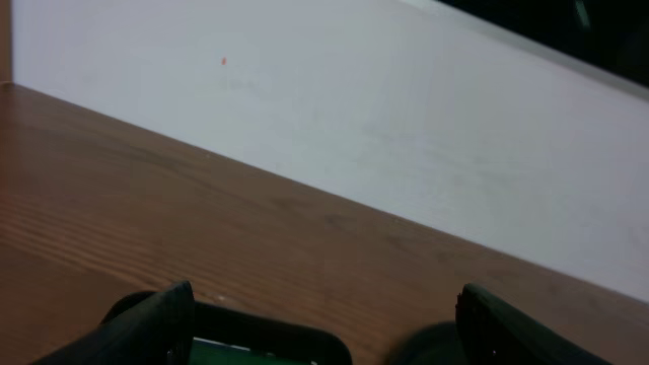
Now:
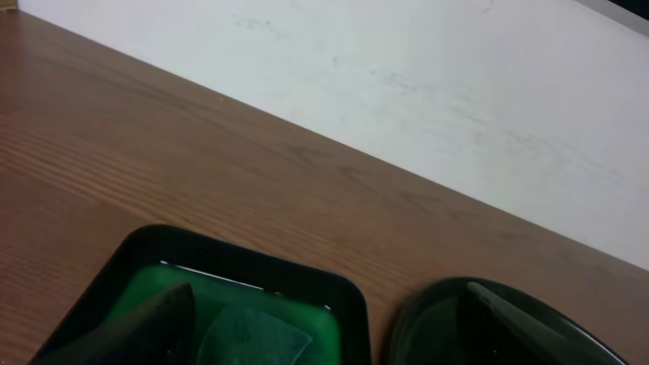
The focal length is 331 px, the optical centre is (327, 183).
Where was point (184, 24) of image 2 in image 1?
[171, 89]
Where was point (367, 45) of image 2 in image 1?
[344, 100]
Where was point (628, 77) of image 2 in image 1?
[584, 118]
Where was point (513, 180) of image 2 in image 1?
[494, 218]
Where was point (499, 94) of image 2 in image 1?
[470, 139]
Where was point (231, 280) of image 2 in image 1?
[218, 343]
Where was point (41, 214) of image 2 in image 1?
[27, 288]
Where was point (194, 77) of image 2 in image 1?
[181, 136]
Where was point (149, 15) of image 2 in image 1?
[138, 82]
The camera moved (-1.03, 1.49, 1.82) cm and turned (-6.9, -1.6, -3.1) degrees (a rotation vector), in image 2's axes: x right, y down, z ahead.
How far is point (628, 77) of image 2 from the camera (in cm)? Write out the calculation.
Match in image 1: (584, 118)
Lens distortion: small
Without the rotation = (584, 118) rotated by (6.9, 1.6, 3.1) degrees = (612, 89)
Parallax in x = 612 - 628 = -16 px
Pixels from centre = 612 - 327 = 285 px
Depth = (focal length * move right - pixels from centre * move ahead) / parallax = (331 * (-1.03) - 285 * 1.82) / (-16) = (-340.93 - 518.7) / (-16) = -859.63 / (-16) = 53.7 cm
